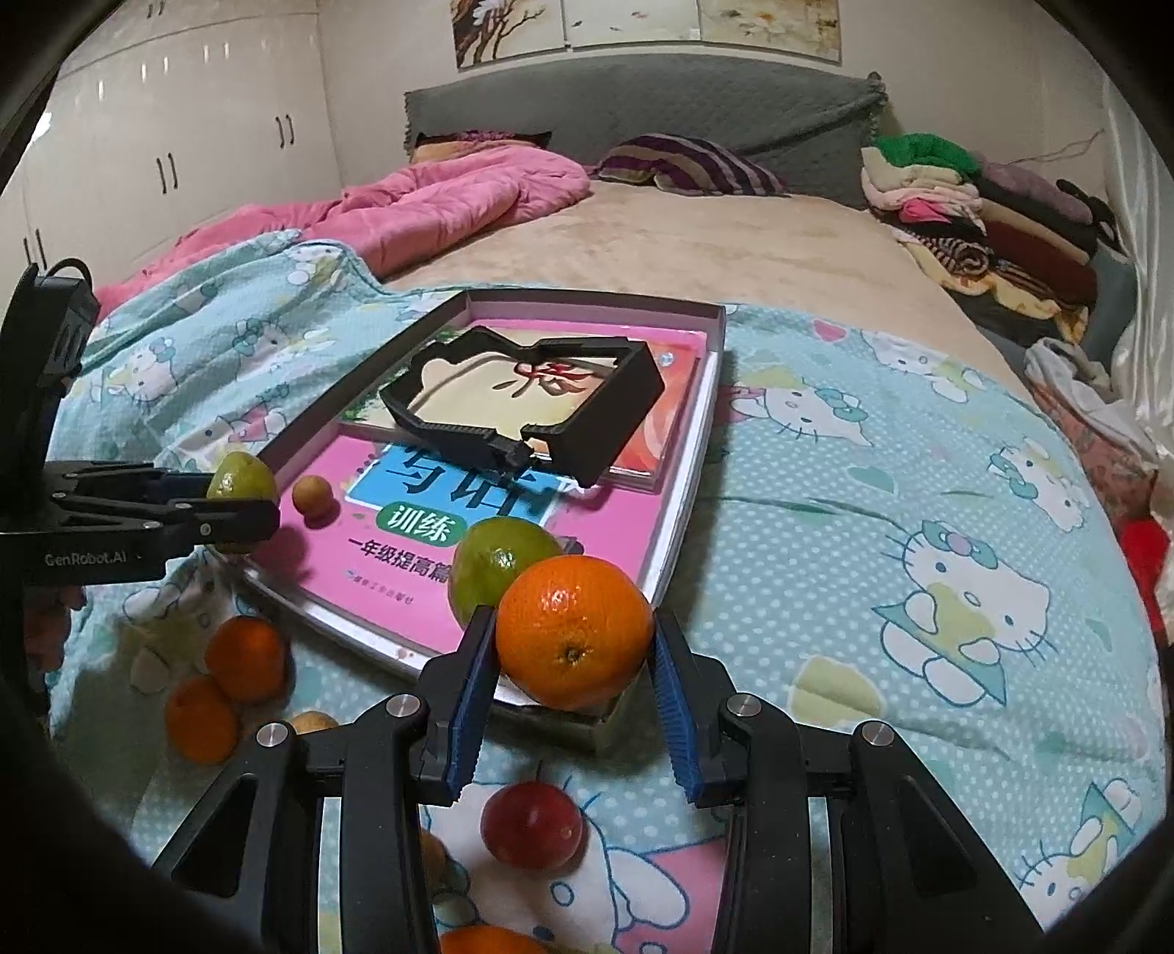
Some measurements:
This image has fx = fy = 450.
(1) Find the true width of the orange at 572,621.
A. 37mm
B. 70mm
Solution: A. 37mm
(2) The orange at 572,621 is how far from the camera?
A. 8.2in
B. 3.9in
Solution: B. 3.9in
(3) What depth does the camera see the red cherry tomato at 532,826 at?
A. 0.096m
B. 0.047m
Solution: A. 0.096m
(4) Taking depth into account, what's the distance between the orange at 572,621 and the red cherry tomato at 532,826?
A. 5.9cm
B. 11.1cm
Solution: A. 5.9cm
